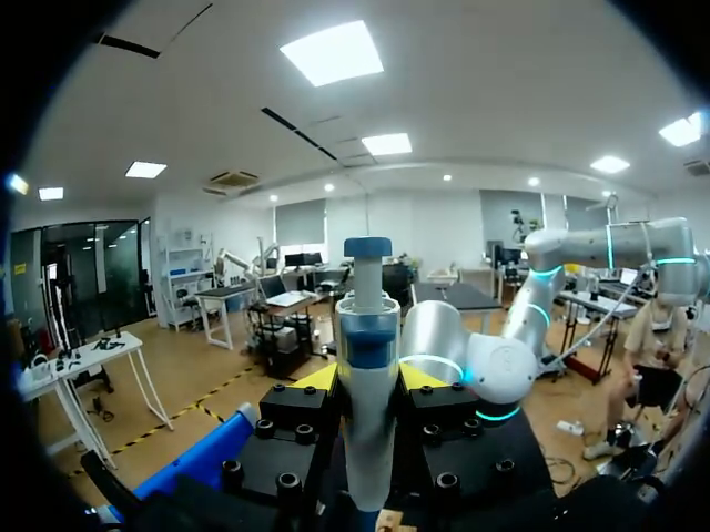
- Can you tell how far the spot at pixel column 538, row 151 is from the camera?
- 2322 millimetres
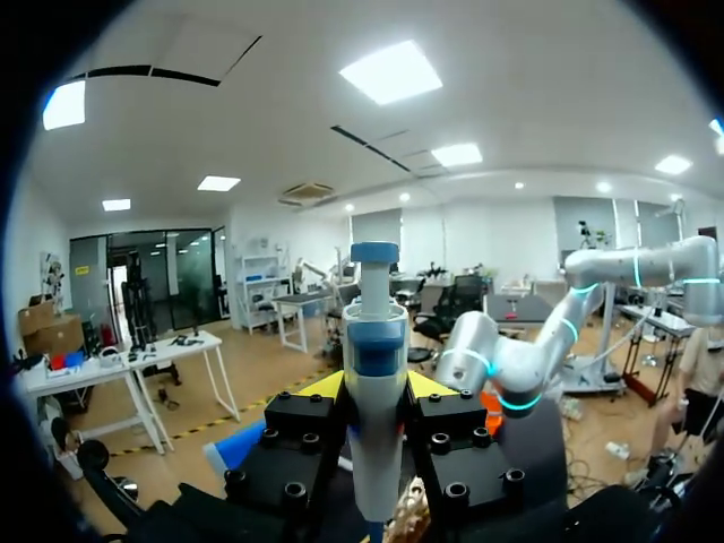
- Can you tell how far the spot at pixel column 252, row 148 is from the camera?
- 2177 millimetres
